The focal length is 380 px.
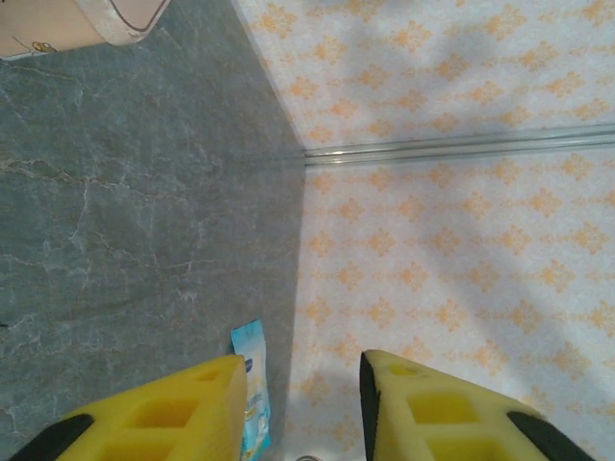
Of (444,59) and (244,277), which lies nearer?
(244,277)

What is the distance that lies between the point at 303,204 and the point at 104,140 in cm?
59.1

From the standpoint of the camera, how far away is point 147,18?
184 mm

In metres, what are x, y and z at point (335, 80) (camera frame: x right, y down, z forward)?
(0.048, -0.257, 0.647)

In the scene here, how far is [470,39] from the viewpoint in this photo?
0.556 meters

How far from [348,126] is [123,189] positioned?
0.564m

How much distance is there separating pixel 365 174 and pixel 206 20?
49.2cm

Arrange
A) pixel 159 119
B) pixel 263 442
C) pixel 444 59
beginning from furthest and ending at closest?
pixel 444 59
pixel 263 442
pixel 159 119

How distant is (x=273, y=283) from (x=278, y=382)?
167mm

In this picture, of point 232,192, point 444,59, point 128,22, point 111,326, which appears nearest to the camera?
point 128,22

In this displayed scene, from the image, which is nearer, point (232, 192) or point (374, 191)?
point (232, 192)

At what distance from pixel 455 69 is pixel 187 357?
579mm

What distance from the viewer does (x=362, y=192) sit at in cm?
82.0

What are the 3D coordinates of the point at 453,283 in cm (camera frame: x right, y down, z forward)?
(27.4, 9.9, 71.1)

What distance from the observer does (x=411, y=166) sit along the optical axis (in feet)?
2.656

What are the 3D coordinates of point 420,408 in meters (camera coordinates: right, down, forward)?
(0.021, 0.033, 0.071)

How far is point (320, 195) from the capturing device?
0.843m

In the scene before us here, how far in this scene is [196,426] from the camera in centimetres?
6.0

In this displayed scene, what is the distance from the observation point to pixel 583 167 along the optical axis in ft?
2.362

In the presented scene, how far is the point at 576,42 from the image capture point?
1.807 feet

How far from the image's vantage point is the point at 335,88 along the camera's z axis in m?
0.665

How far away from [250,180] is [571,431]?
0.628m

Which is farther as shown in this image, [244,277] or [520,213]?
[520,213]
